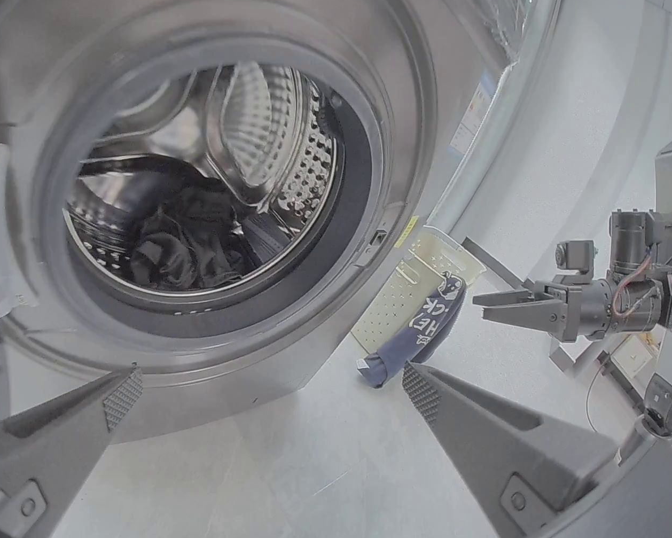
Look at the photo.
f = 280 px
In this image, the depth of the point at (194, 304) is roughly 32.4 centimeters.
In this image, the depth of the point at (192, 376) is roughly 32.7 centimeters.
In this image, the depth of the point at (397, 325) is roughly 79.0 centimeters.
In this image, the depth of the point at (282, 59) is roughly 13.7 centimeters.
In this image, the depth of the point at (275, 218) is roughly 56.9 centimeters.
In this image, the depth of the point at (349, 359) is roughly 83.6 centimeters.
